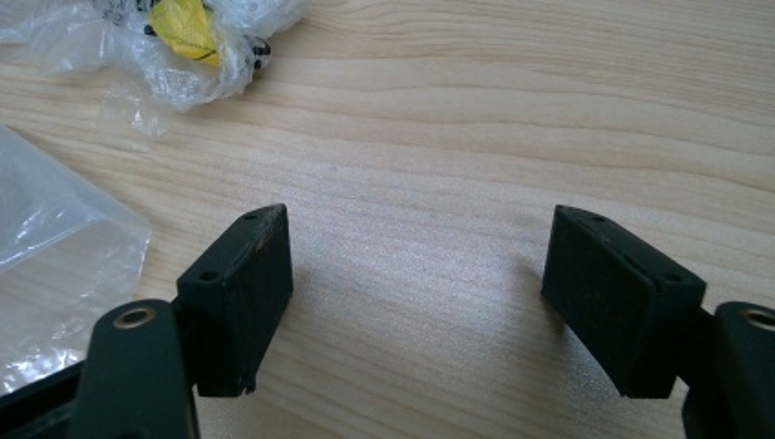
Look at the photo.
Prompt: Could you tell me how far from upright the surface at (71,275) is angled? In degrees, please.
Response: Around 87 degrees

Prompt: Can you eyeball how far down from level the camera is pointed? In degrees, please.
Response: Around 62 degrees

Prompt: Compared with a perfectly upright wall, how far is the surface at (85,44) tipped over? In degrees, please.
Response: Around 89 degrees

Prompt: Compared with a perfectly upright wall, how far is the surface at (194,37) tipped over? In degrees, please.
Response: Around 61 degrees

